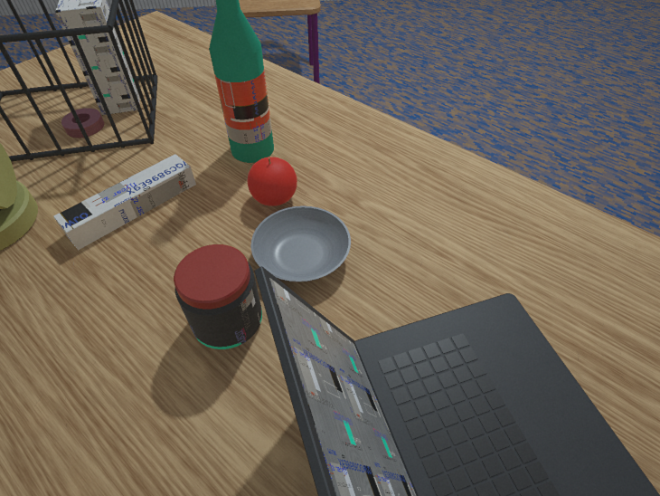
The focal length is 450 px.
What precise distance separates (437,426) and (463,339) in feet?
0.37

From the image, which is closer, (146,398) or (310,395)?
(310,395)

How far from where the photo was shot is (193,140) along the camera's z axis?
2.690 ft

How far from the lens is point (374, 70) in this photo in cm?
247.2

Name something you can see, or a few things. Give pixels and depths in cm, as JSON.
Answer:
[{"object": "box", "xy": [125, 201], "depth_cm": 66.3}, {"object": "bowl", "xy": [301, 243], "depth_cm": 65.2}, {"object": "jar", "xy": [218, 296], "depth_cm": 47.6}]

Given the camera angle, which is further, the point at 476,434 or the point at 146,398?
the point at 146,398

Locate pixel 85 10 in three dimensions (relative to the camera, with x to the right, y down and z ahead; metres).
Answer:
(-0.400, -0.388, 0.736)

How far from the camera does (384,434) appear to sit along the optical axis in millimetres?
443

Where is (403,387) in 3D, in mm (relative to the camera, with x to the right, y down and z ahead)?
(82, 155, 502)

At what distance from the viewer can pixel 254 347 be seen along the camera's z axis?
0.55 metres

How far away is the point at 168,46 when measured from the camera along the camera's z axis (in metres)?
1.06

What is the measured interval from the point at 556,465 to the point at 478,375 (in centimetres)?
11.1

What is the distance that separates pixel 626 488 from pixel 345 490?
0.32m

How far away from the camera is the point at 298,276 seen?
610 mm

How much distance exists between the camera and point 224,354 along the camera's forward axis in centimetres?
54.5

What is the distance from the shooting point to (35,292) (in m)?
0.61

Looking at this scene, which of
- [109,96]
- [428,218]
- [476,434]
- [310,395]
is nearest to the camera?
[310,395]

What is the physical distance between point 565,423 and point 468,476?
123 millimetres
